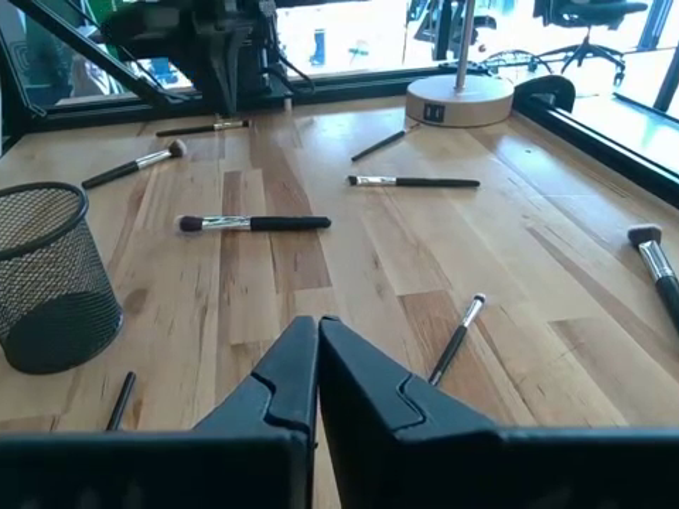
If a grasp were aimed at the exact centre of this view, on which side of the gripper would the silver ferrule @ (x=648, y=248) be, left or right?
right
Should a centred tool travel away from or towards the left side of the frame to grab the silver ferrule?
away from
